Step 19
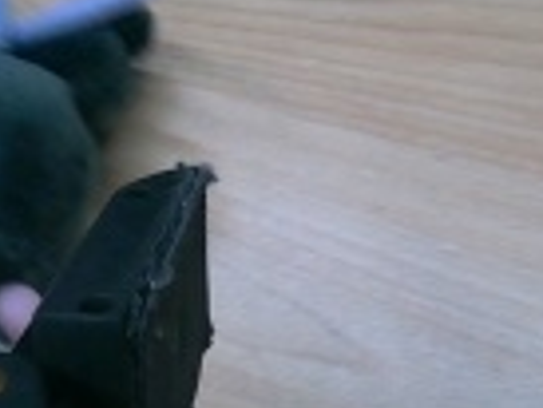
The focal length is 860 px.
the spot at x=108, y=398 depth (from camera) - 7 centimetres
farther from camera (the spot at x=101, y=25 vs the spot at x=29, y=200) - the spot at x=101, y=25
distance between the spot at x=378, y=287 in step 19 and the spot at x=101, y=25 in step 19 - 8 centimetres
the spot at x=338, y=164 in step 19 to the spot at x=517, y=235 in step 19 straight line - 4 centimetres
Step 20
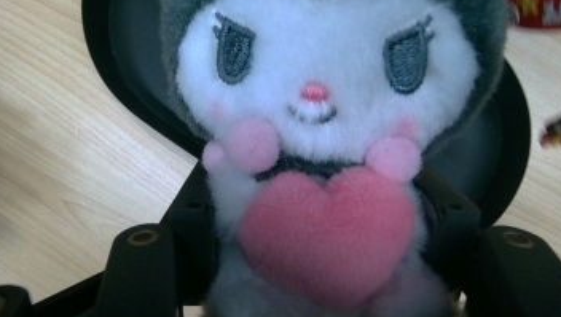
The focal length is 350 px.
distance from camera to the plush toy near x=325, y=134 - 7 centimetres
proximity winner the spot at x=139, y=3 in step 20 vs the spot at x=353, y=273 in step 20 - the spot at x=353, y=273 in step 20
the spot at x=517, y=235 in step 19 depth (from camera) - 16 centimetres
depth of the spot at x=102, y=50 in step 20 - 23 centimetres
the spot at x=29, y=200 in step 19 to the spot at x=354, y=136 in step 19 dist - 8 centimetres
